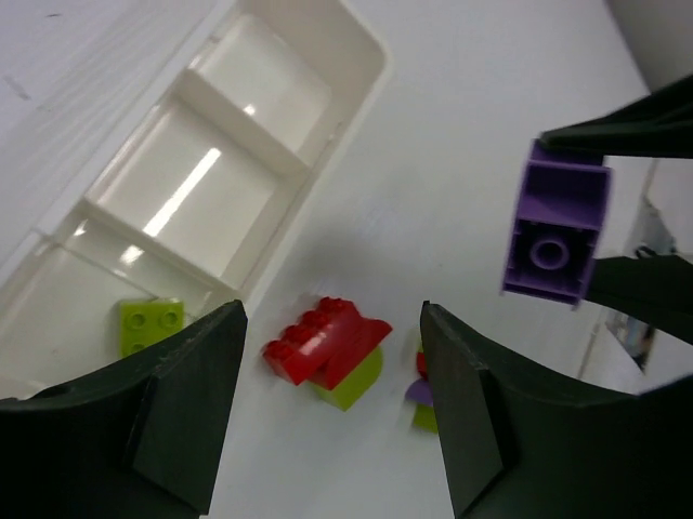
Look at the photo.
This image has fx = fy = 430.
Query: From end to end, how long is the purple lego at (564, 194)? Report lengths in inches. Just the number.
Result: 2.5
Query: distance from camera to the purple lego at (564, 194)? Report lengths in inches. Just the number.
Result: 6.7
